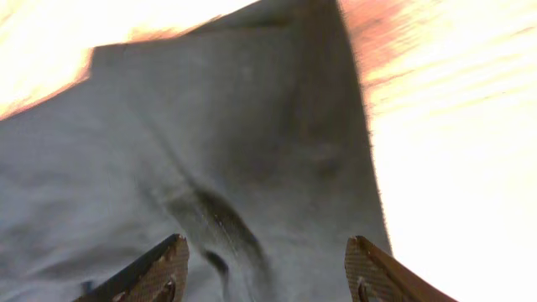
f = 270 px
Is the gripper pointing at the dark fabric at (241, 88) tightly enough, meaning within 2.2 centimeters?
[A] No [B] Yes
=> [A]
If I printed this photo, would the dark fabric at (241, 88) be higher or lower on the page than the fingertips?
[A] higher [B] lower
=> [A]
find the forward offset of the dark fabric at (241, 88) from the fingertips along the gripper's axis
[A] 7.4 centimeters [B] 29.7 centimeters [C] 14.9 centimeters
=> [A]
